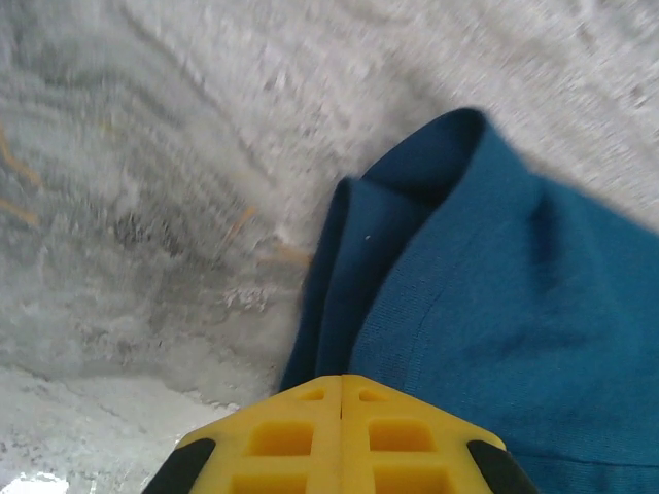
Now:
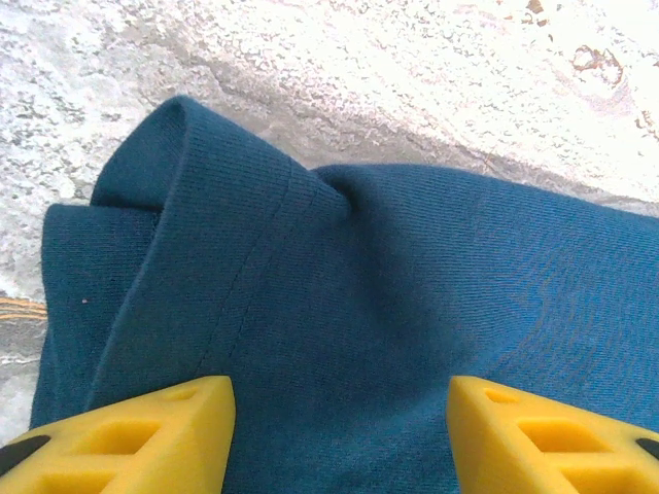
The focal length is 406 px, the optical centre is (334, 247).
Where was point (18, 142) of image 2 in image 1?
[307, 133]
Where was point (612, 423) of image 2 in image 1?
on the gripper
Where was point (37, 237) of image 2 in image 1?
[308, 203]
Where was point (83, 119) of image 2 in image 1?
[349, 125]
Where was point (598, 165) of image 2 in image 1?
out of view
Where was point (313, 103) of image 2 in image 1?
hidden
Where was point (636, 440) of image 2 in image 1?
on the gripper
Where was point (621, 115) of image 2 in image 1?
out of view
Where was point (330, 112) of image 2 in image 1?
hidden
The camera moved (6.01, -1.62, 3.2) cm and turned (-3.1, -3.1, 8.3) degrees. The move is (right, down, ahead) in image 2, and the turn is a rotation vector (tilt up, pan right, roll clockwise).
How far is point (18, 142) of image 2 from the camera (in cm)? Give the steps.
In image 1: (307, 133)
Lens distortion: small
Corrected for the turn = (307, 133) rotated by (3.1, 3.1, -8.3) degrees = (311, 113)
Parallax in x = 311 - 18 = 293 px
Pixels from centre = 311 - 334 = -23 px
Depth = (focal length × move right - pixels from centre × move ahead) / parallax = (406 × 6.01 - (-23) × 3.2) / 293 = (2440.06 - (-73.6)) / 293 = 2513.66 / 293 = 8.6 cm
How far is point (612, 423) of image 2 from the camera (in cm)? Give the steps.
In image 1: it moves with the camera, so can't triangulate
Depth ≈ 6.8 cm
